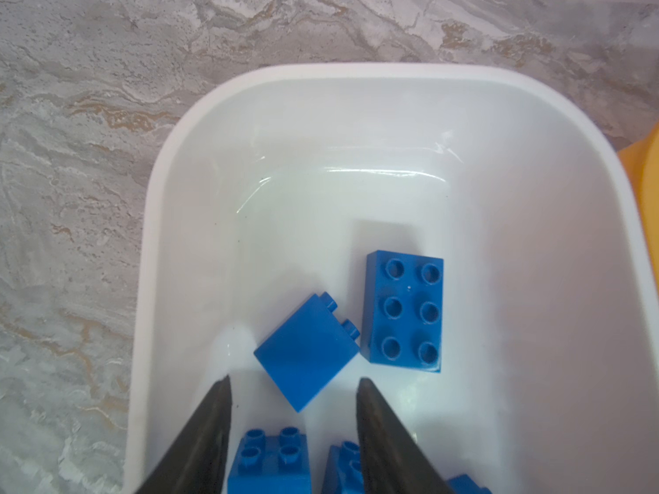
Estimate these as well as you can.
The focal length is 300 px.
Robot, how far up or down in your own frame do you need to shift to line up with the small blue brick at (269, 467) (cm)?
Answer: down 4.6cm
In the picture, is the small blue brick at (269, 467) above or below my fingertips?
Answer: below
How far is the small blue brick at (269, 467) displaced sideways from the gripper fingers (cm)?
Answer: left 0.9cm
